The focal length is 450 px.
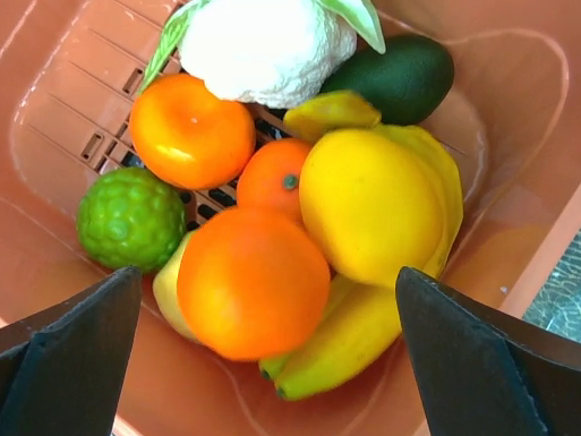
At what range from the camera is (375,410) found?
211 millimetres

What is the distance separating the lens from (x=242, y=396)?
0.806ft

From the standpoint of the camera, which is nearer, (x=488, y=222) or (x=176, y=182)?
(x=488, y=222)

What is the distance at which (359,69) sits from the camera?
0.26 m

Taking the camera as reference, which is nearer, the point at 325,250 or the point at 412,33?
the point at 325,250

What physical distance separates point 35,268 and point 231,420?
14.0 centimetres

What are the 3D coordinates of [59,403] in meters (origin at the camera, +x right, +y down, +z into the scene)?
(-0.049, 0.039, 0.090)

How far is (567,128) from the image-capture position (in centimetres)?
20.4

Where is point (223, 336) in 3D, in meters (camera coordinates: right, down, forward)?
(-0.031, 0.055, 0.204)

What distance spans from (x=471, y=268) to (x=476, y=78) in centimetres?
12.8

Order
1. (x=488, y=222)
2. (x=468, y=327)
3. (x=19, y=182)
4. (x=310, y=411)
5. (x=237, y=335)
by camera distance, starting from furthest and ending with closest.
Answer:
1. (x=19, y=182)
2. (x=488, y=222)
3. (x=310, y=411)
4. (x=237, y=335)
5. (x=468, y=327)

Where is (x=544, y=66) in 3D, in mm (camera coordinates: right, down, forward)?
(126, -75, 223)

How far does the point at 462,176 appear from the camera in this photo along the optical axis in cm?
31.1

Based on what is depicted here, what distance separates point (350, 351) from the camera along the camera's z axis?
0.23 meters

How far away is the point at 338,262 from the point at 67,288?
0.15 metres

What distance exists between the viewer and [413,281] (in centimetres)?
13.3

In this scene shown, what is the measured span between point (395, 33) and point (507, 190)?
0.12 metres

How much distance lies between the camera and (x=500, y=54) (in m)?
0.25

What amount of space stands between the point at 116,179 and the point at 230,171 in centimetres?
7.6

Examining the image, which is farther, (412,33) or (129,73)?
(129,73)

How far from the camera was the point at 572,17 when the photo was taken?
19.4cm

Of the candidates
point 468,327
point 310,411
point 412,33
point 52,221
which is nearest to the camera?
point 468,327

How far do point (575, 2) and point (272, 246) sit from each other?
16.5 cm
